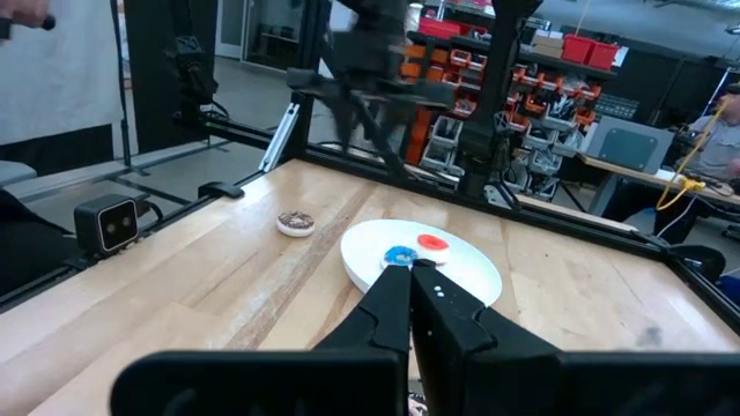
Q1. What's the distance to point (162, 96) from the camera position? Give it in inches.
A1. Approximately 98.1 in.

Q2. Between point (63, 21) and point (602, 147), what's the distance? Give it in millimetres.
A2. Approximately 2815 mm.

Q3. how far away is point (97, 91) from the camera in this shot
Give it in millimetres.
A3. Approximately 2043 mm.

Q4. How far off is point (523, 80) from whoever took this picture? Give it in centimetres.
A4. Approximately 200.8 cm.

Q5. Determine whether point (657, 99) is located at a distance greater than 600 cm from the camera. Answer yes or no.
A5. No.

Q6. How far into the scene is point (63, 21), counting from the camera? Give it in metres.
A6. Approximately 1.784 m.

